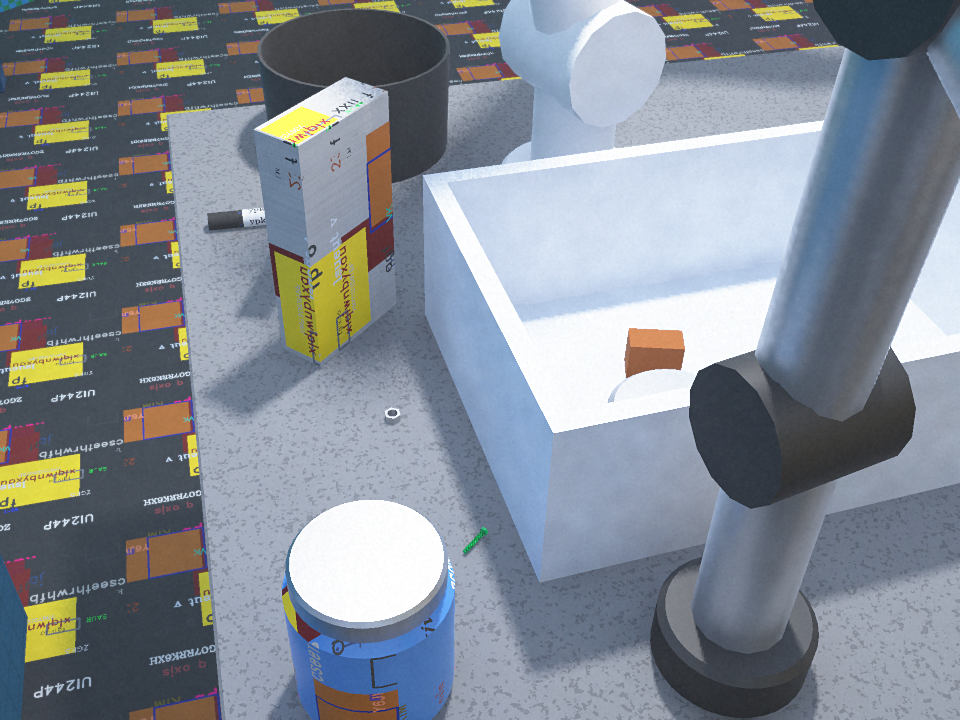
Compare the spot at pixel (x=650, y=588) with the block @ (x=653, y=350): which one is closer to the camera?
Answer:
The spot at pixel (x=650, y=588), by the look of it.
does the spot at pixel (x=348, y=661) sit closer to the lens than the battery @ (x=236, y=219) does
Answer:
Yes
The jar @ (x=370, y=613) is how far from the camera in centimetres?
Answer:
Around 46.4 centimeters.
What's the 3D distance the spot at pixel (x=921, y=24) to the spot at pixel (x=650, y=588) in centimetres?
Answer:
Close to 38.0 centimeters.
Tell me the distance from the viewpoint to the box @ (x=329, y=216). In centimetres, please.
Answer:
Maybe 68.1 centimeters.
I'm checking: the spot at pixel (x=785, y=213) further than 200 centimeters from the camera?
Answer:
No
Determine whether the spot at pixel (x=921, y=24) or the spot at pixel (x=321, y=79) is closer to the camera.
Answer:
It's the spot at pixel (x=921, y=24).
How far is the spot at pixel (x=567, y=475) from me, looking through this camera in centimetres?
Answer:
Its depth is about 54.7 centimeters.
